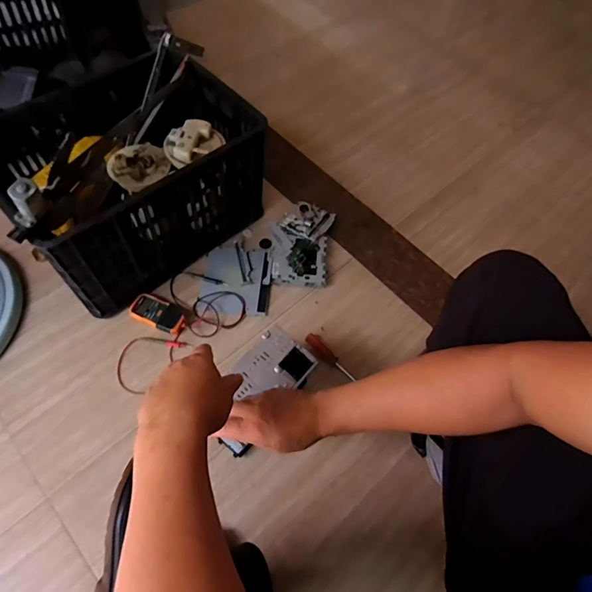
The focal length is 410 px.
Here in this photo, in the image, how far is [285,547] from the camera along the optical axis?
0.706 meters

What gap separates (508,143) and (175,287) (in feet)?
3.857

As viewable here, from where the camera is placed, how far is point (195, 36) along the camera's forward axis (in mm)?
1366

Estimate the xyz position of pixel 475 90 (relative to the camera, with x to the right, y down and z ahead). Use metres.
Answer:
(0.680, -0.778, 1.545)

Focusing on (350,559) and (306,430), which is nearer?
(306,430)

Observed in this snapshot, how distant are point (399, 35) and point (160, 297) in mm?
1397

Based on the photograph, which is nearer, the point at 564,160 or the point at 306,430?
the point at 306,430

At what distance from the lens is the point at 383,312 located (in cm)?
94.7

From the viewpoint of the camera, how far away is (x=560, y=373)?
0.351 metres

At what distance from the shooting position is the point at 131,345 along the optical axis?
34.43 inches

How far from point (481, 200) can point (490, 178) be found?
0.399 feet

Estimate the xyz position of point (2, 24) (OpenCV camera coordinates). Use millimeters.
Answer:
(-627, -580, 871)

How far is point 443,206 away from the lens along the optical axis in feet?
3.800

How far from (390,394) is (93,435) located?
0.629 meters

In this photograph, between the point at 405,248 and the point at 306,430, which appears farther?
the point at 405,248

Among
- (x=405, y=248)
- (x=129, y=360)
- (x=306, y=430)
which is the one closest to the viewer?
(x=306, y=430)

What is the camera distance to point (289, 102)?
135.4 cm

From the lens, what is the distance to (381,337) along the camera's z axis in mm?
919

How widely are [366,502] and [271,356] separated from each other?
0.350 m

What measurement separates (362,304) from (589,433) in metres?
0.631

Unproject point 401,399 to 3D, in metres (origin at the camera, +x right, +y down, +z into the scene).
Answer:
(0.115, 0.114, 0.447)

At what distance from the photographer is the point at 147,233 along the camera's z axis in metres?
0.820

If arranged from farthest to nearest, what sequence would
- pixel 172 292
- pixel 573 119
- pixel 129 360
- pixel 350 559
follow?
pixel 573 119
pixel 172 292
pixel 129 360
pixel 350 559
